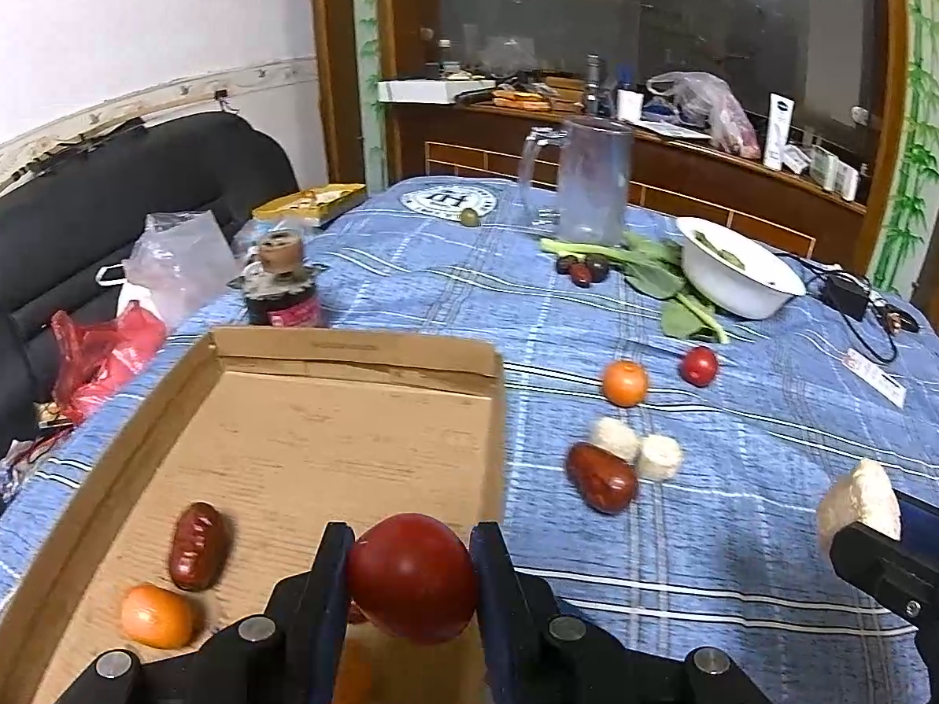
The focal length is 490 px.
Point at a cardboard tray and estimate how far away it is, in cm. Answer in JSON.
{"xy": [297, 429], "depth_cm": 29.3}
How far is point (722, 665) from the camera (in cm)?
6.1
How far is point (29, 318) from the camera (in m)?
0.75
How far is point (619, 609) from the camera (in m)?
0.20
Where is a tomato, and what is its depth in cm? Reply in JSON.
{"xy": [410, 571], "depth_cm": 9.8}
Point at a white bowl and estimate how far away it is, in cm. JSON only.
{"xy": [756, 291], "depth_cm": 34.8}
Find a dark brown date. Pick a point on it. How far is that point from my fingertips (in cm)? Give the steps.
Where the fingertips would meet: pixel (411, 538), depth ≈ 13.1 cm
Dark brown date: pixel (607, 483), depth ≈ 22.8 cm
Ahead = object depth - fingertip depth = 22.8 - 13.1 = 9.7 cm
Right of the fingertips ≈ 9.8 cm
Down from the fingertips ≈ 0.1 cm
Distance = sqrt(ahead^2 + right^2 + down^2) = sqrt(9.7^2 + 9.8^2 + 0.1^2) = 13.8 cm
